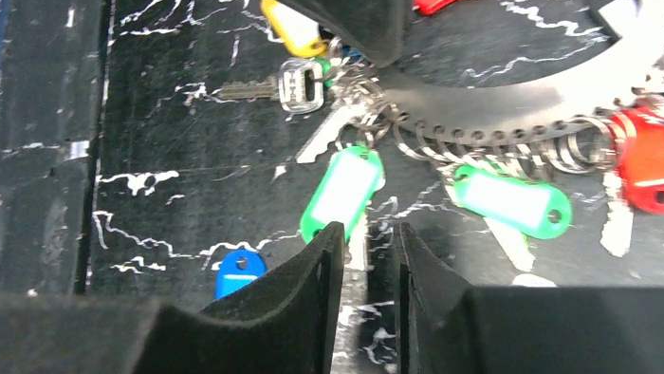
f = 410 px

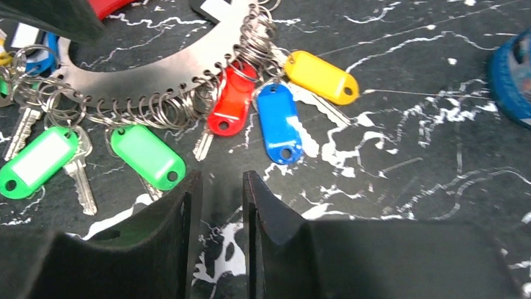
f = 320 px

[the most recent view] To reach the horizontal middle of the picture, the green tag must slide right.
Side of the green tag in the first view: right.
